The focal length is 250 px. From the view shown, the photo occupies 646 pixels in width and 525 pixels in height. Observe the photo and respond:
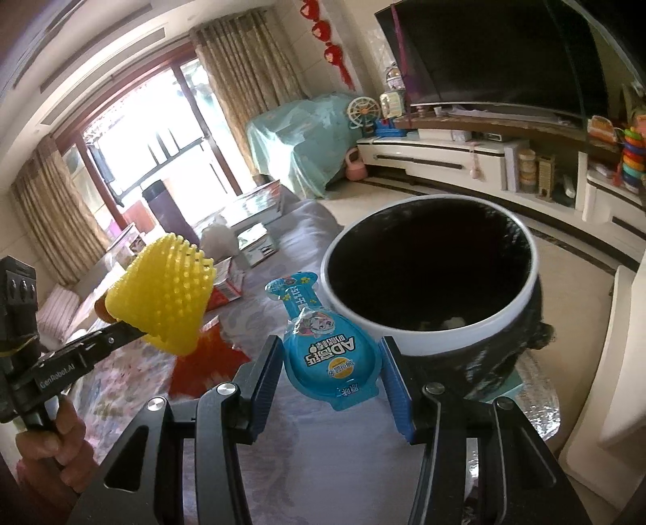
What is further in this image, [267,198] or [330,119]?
[330,119]

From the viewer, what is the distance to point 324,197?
1.631 meters

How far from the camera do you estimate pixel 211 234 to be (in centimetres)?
36.3

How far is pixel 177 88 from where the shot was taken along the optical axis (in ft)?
5.353

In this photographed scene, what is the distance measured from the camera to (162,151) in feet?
7.599

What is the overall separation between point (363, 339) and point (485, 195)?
1171 millimetres

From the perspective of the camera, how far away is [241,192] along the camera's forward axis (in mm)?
2387

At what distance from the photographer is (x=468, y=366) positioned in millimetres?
124

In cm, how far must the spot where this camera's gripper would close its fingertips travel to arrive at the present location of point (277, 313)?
11.1

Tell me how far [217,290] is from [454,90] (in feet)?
4.639

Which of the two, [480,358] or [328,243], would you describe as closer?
[480,358]

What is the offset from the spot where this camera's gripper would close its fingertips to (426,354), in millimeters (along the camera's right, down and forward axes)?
(58, 10, 7)

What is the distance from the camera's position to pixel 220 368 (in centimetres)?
19.2

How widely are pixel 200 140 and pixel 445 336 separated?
3.473m

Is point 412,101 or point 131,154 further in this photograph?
point 131,154

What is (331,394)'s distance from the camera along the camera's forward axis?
96mm

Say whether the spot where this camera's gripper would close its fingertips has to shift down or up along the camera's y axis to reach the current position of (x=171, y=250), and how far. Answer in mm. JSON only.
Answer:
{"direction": "up", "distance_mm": 56}

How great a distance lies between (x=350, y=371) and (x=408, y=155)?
140.2 cm

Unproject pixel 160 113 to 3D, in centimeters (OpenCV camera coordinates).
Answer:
(-196.7, -192.3, 193.5)

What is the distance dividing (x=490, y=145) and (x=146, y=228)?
3.222m

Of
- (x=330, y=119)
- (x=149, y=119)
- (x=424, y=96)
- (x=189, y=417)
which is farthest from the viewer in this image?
(x=149, y=119)

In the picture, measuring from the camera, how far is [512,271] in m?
0.181

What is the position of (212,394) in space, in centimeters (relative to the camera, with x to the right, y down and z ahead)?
(-3.9, 3.9, 7.0)

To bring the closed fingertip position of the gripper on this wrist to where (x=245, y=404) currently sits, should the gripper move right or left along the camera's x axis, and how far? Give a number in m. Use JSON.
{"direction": "left", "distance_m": 0.028}

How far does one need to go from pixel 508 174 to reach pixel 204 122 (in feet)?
7.603

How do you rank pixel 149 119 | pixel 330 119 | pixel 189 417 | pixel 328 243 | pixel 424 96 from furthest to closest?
pixel 149 119
pixel 330 119
pixel 424 96
pixel 328 243
pixel 189 417

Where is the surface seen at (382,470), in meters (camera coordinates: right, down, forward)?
(0.031, 0.109, 0.107)
